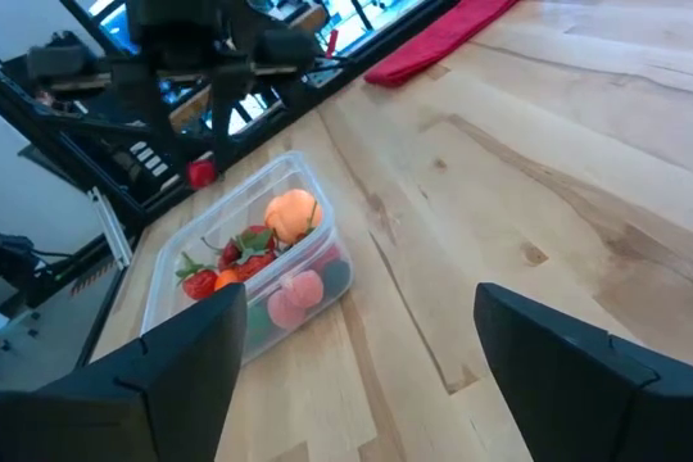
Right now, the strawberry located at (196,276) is 0.285 m from the gripper tips.
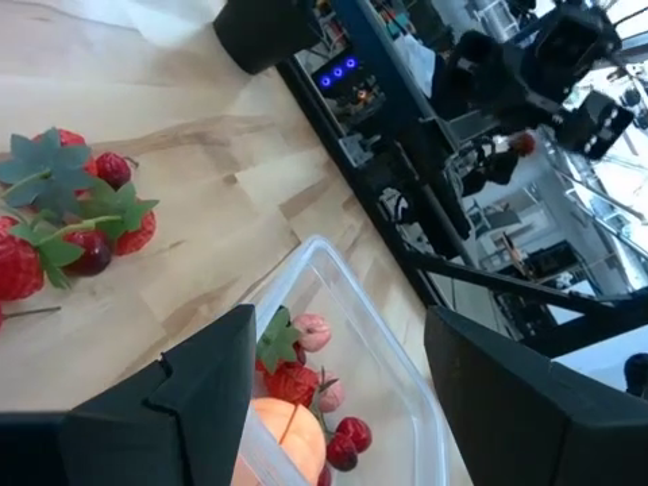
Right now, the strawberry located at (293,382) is 0.170 m from the gripper tips.
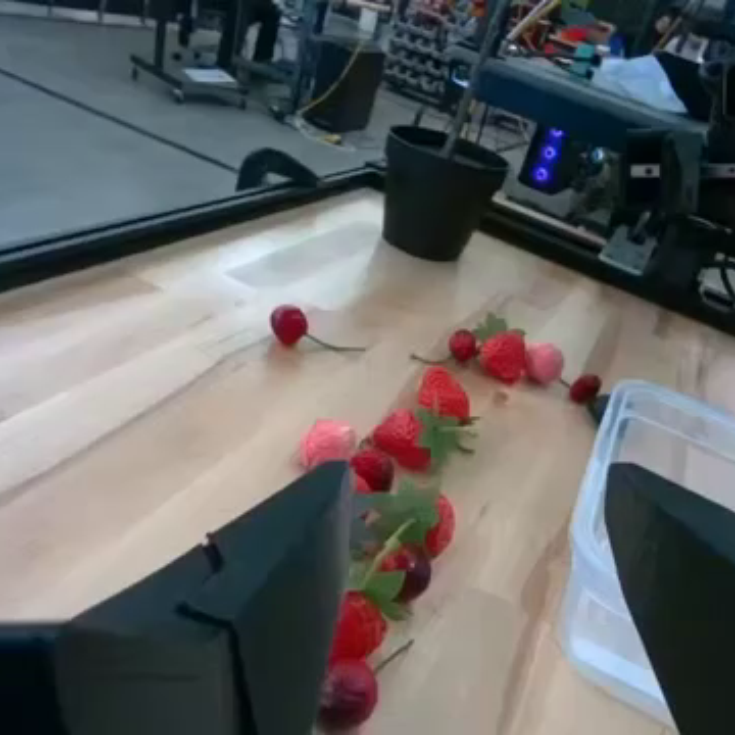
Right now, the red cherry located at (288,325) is 0.321 m from the gripper tips.
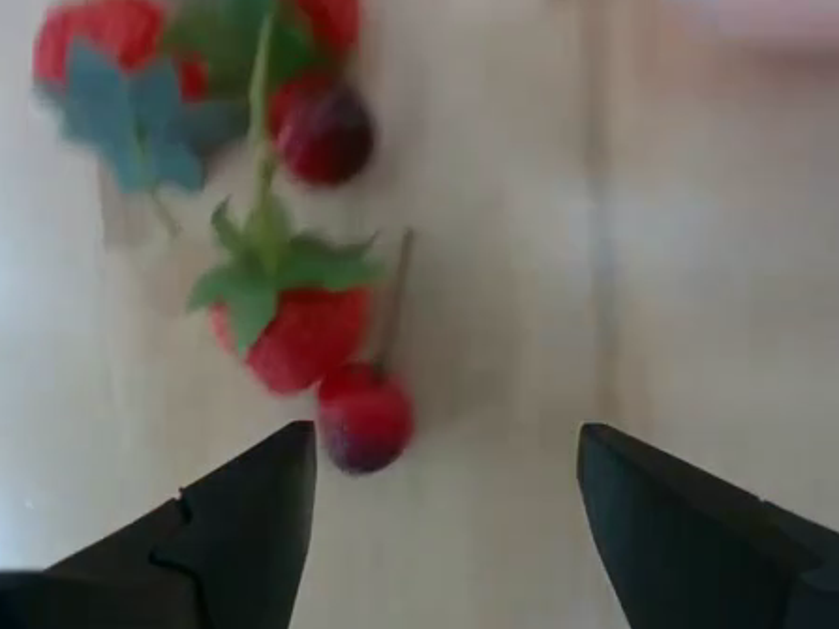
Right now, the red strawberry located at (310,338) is 0.037 m from the gripper tips.
